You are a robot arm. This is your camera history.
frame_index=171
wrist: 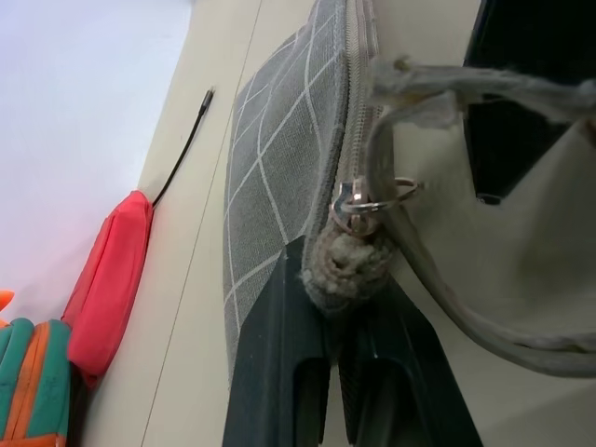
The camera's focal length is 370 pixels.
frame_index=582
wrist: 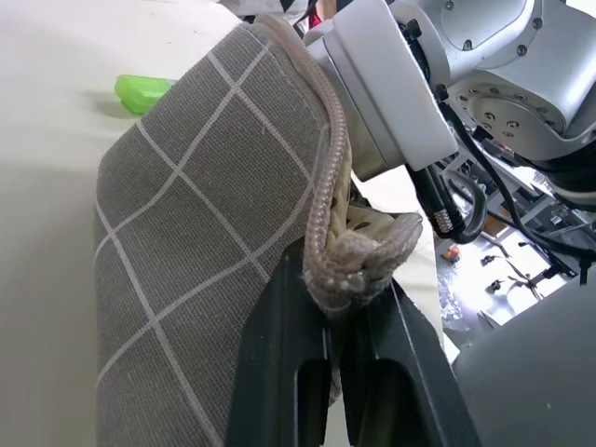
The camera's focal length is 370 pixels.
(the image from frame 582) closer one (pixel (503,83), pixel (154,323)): Pixel (154,323)
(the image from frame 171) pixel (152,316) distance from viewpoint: 0.321 m
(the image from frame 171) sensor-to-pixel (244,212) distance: 0.137 m
